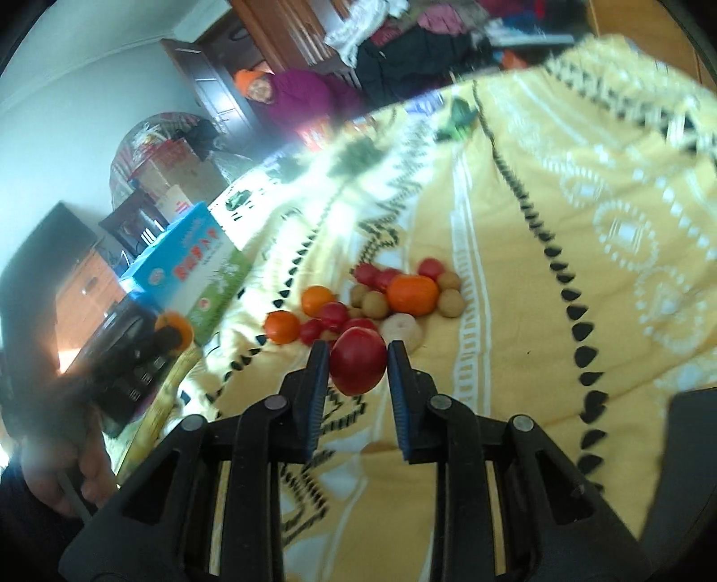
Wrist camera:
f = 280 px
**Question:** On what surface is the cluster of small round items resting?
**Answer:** The cluster is resting on the yellow patterned cloth.

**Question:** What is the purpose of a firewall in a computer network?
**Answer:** A firewall monitors network traffic and blocks connections that its security rules do not permit.

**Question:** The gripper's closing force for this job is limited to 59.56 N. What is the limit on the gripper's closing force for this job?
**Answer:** The closing force is limited to 59.56 N.

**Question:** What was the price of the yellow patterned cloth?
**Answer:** The photo cannot show that.

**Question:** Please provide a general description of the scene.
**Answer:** The photo shows an indoor room in which a dark two-jawed gripper is positioned around a round red item above a yellow patterned cloth. A group of small red, orange and brown round items rests on the cloth. In the background, a person wearing an orange hat and a purple top appears near a pile of clothing and a door.

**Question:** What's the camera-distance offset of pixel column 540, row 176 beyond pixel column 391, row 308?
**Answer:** Roughly 3.7 centimeters farther from the camera.

